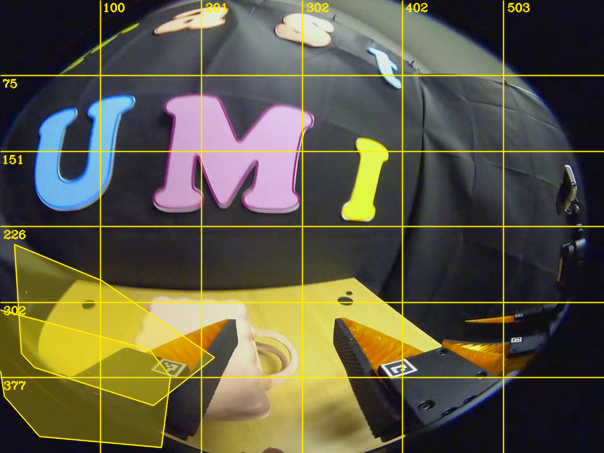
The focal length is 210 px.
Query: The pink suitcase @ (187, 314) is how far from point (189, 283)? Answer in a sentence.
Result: The distance of point (189, 283) from the pink suitcase @ (187, 314) is about 27.8 centimeters.
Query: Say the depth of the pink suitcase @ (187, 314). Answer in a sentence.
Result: The pink suitcase @ (187, 314) sits 29.5 centimeters from the camera.
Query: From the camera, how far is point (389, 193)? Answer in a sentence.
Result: As far as I can tell, point (389, 193) is 70.5 centimeters from the camera.
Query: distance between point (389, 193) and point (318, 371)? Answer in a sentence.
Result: From point (389, 193) to point (318, 371) it is 68.5 centimeters.
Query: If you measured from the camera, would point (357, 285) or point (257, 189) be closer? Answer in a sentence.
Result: When point (357, 285) and point (257, 189) are compared by distance to the camera, the closer is point (257, 189).
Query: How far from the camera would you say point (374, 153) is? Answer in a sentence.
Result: In camera coordinates, point (374, 153) has a depth of 60.7 centimeters.
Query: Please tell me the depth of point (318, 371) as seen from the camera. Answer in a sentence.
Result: Looking through the camera, point (318, 371) is about 34.1 centimeters away.
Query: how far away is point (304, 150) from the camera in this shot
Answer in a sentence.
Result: Along the camera's viewing axis, point (304, 150) is 49.1 centimeters out.
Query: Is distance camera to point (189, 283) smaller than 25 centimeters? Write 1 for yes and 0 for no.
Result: 0
